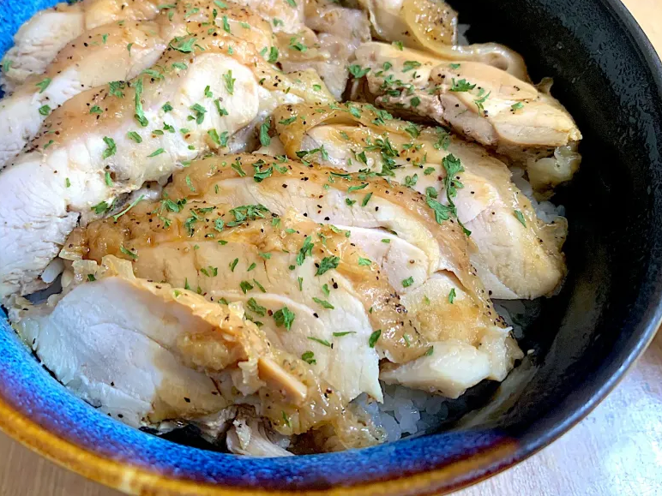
### how wide would u say the sliced chicken thigh @ (361, 222) is
I need it in cm. Leave out the unit.
3.4

### How much does the sliced chicken thigh @ (361, 222) measure along its longest side in cm? Leave out the unit.
7.8

### camera to the sliced chicken thigh @ (361, 222) distance pls
I need it in cm. Leave out the unit.
16.5

